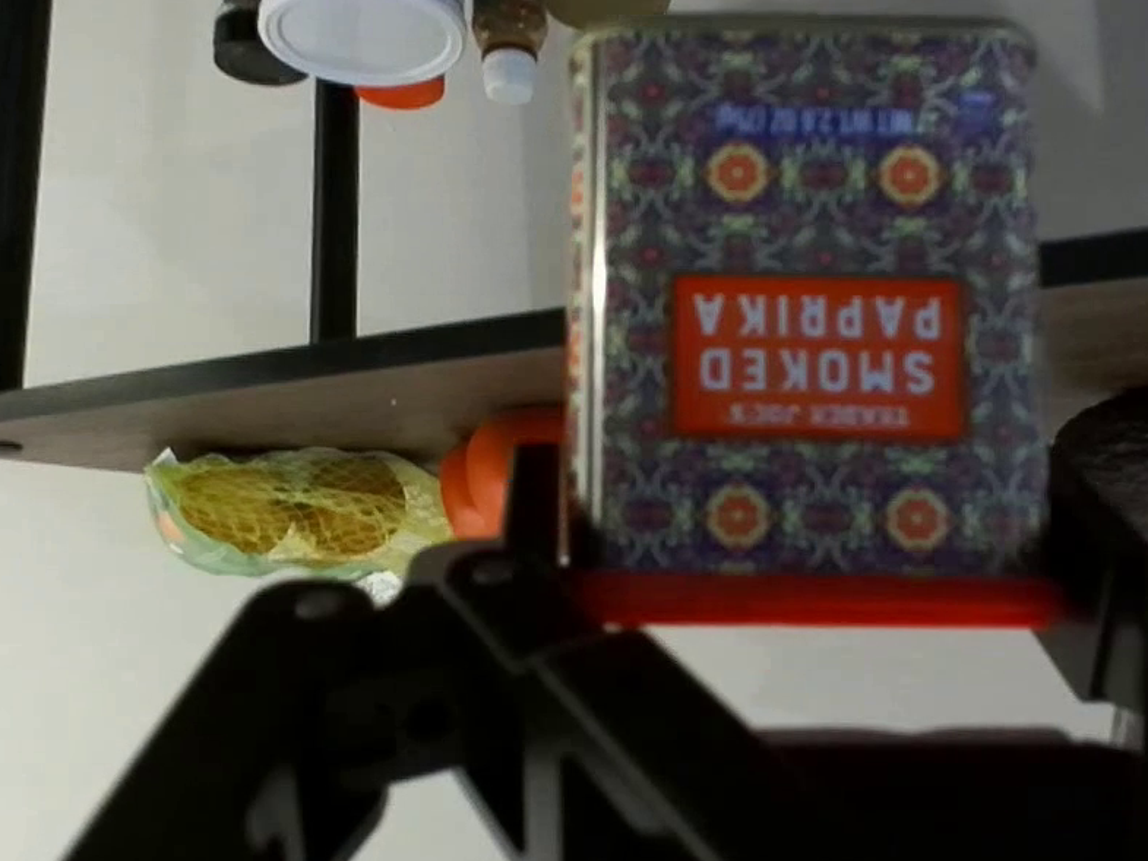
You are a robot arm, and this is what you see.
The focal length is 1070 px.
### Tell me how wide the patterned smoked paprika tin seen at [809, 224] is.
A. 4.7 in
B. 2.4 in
B

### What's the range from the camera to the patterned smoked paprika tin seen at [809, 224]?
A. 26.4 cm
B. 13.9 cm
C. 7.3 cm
B

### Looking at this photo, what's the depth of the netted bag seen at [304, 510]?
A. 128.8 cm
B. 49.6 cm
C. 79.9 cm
B

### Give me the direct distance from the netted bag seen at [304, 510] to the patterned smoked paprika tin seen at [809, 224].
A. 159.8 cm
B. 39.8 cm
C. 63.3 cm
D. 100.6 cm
B

